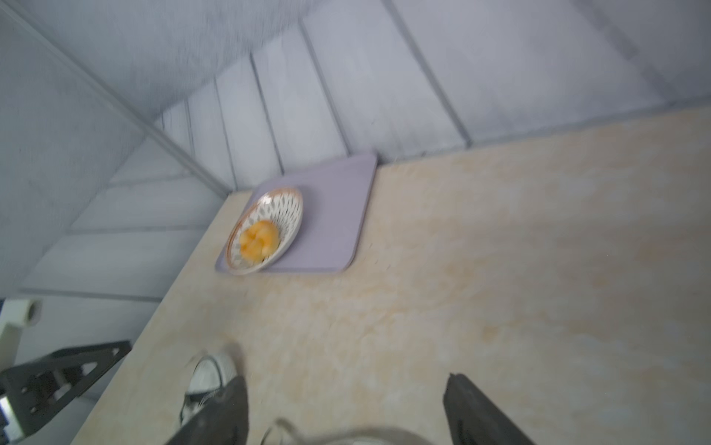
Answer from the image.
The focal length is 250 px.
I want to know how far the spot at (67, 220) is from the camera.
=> about 21.6 in
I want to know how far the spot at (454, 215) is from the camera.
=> about 14.1 in
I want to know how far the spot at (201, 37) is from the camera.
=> about 17.9 in
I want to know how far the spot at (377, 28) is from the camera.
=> about 14.2 in
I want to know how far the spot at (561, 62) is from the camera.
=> about 12.1 in
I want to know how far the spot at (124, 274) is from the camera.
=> about 24.3 in
